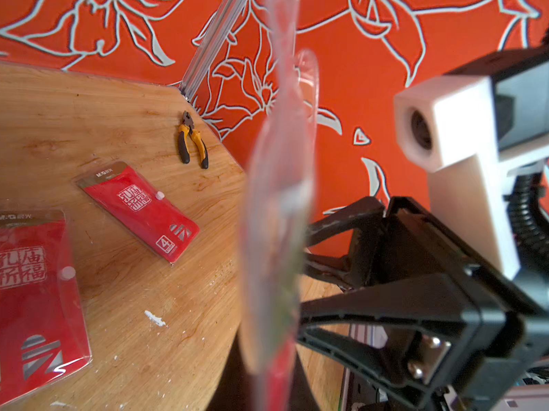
Relative to the camera, is the spot at pixel (98, 45) farther off than the spot at pixel (387, 27)?
Answer: Nope.
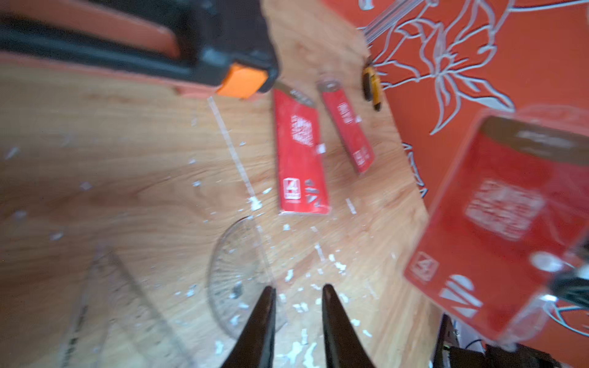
Relative to the camera, is the spot at pixel (442, 293) farther off than the spot at pixel (326, 59)?
Answer: Nope.
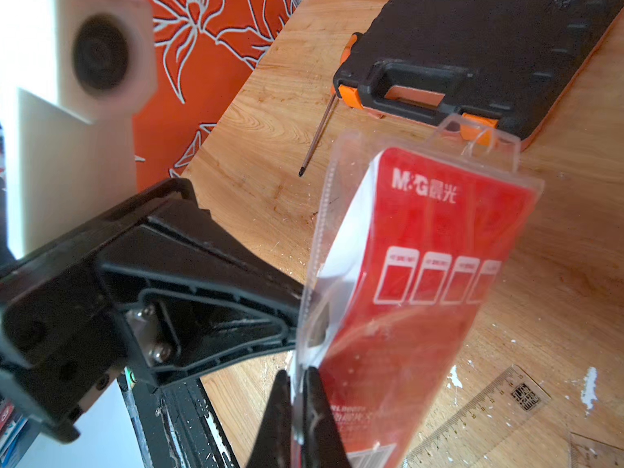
Relative to the camera, is the spot at pixel (539, 354) farther off than the spot at pixel (217, 301)?
Answer: Yep.
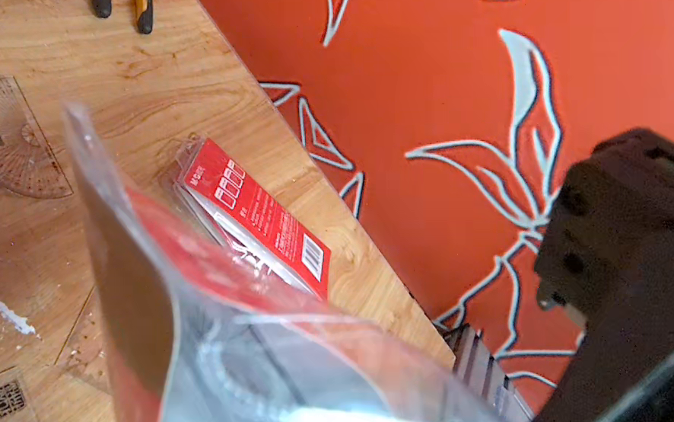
Relative to the camera, is the spot at pixel (659, 399) farther off than the spot at pixel (484, 4)?
Answer: Nope.
